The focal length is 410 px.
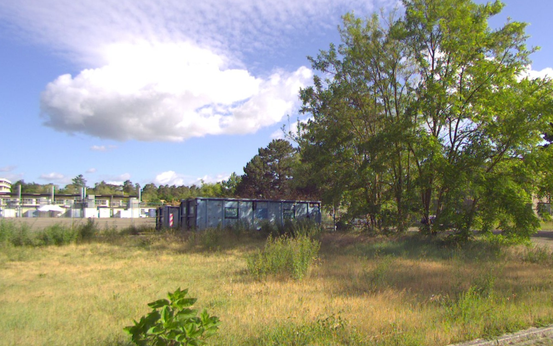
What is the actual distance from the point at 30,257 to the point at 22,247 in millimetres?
1136

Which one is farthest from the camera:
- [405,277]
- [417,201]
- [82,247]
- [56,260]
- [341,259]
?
[417,201]

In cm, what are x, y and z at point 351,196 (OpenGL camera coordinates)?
(332, -97, -1781)

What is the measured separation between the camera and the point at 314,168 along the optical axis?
58.1ft

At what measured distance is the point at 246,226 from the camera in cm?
1771

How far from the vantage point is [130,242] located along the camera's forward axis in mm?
14691

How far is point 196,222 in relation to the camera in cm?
1705

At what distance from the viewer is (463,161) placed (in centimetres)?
1347

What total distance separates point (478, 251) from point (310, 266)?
18.0ft

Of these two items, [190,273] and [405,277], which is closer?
[405,277]

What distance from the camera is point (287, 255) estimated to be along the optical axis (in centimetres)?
833

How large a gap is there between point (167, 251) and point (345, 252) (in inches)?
206

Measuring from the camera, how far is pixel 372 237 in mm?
14336

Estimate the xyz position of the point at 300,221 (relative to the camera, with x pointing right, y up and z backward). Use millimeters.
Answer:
(1051, -1984, -17401)

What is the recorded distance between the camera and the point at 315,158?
17.6m

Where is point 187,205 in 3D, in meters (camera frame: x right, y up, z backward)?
(-4.00, -1.43, -19.05)

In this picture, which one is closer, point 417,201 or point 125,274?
point 125,274

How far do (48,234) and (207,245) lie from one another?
531 cm

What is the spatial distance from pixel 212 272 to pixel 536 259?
8760 millimetres

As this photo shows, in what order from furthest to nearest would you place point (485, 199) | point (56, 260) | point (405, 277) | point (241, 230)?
point (241, 230) > point (485, 199) > point (56, 260) > point (405, 277)

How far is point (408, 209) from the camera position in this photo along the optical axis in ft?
54.7

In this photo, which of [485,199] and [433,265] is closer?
[433,265]

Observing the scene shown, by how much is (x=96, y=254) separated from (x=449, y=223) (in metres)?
11.4
